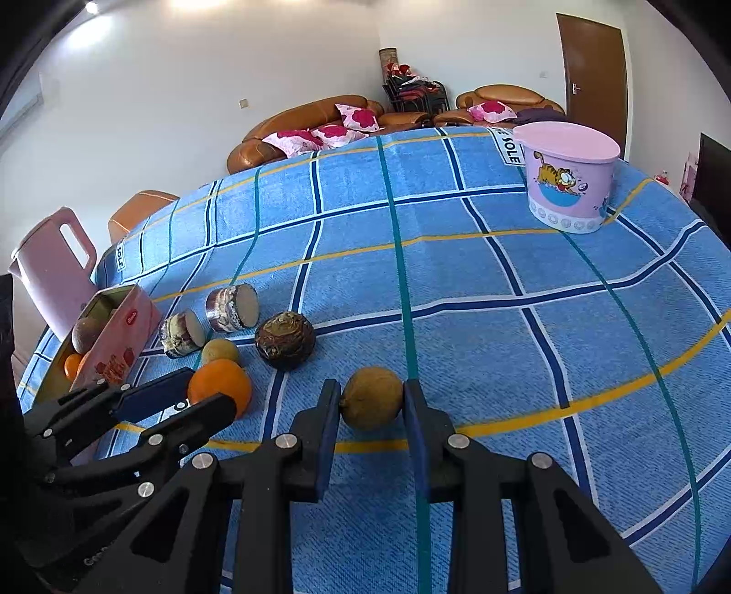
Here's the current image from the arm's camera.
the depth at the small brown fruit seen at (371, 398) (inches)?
4.3 in
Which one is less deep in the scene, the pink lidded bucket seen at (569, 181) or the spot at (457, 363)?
the spot at (457, 363)
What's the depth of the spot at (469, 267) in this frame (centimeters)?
19.0 cm
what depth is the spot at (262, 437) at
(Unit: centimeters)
13.3 cm
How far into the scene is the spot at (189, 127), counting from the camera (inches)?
63.2 in
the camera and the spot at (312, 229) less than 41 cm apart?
yes
